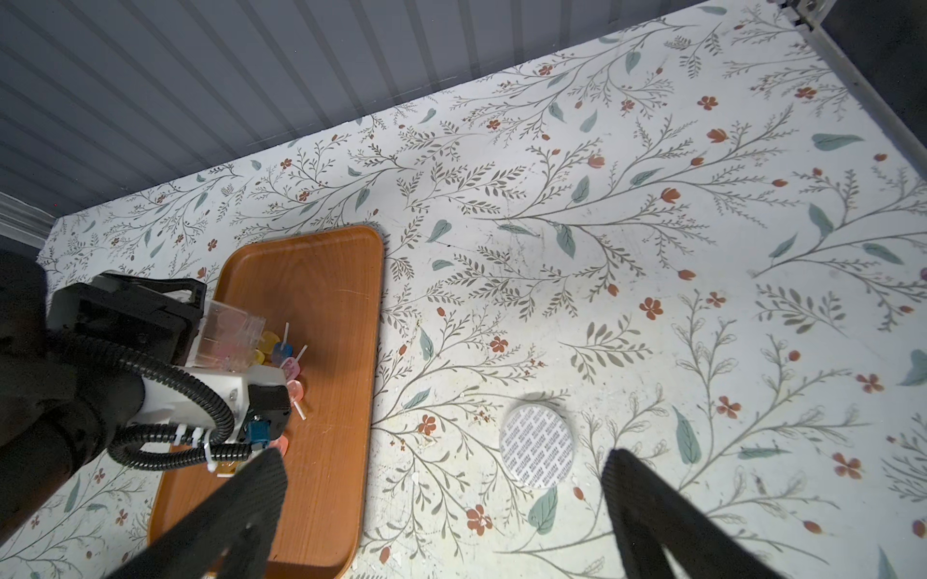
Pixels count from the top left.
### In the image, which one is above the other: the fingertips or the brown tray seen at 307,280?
the brown tray seen at 307,280

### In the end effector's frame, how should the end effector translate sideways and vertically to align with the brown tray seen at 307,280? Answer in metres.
0.163 to the left; 0.073 down

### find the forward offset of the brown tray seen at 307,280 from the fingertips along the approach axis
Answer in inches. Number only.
10.5

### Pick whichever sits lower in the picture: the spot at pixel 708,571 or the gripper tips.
the spot at pixel 708,571

